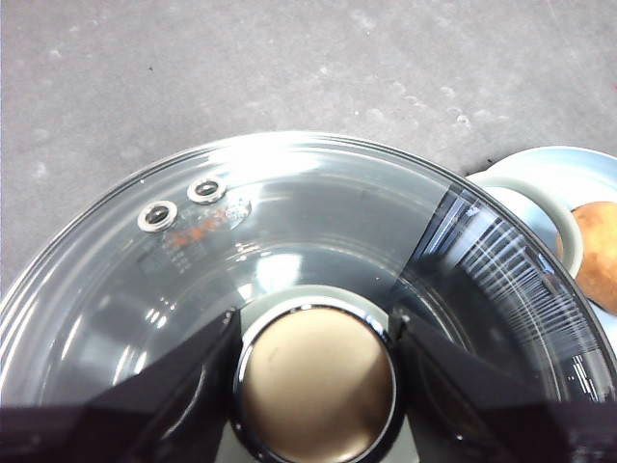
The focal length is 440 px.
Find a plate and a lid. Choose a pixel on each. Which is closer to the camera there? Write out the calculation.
Plate: at (579, 174), depth: about 36.1 cm
Lid: at (236, 222), depth: about 20.0 cm
Compare the depths: 20.0 < 36.1
Closer: lid
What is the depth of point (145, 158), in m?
0.362
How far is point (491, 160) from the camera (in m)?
0.376
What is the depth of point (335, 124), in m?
0.383
